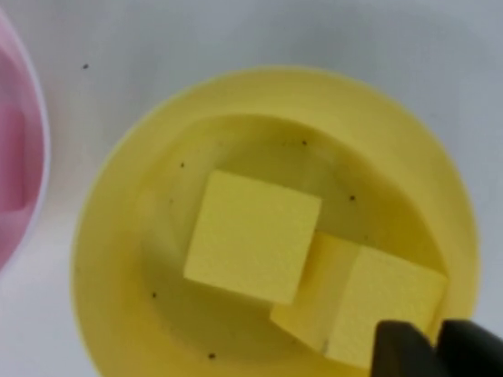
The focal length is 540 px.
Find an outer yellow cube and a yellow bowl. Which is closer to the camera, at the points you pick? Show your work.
Outer yellow cube: at (255, 225), depth ~ 18.7 cm
Yellow bowl: at (182, 350), depth ~ 21.5 cm
Depths: 18.7 < 21.5
Closer to the camera: outer yellow cube
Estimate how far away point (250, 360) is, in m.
0.220
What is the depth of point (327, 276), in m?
0.195
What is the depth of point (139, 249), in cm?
21.3
